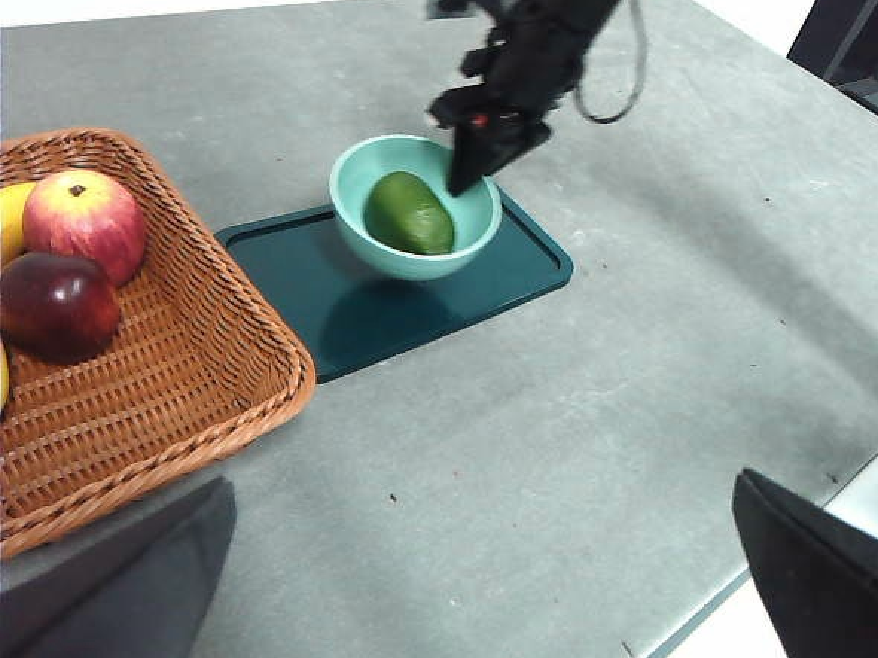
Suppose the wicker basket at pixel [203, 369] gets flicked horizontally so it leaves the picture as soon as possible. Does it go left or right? Left.
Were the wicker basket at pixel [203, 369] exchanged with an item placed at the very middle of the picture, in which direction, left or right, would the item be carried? Left.
